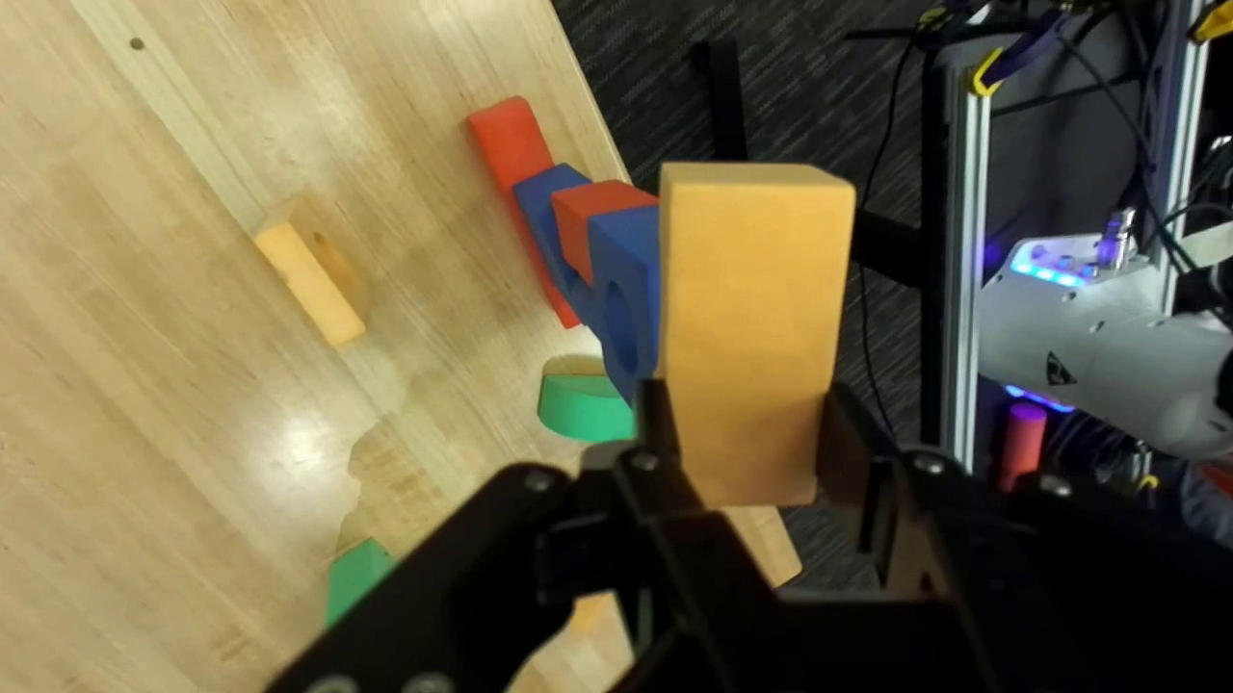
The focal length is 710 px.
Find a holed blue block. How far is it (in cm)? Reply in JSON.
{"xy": [622, 232], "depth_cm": 27.0}
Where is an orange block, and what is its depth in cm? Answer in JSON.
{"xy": [507, 133], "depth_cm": 42.8}
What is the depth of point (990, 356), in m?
0.779
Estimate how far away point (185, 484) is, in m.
0.498
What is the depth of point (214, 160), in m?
0.427
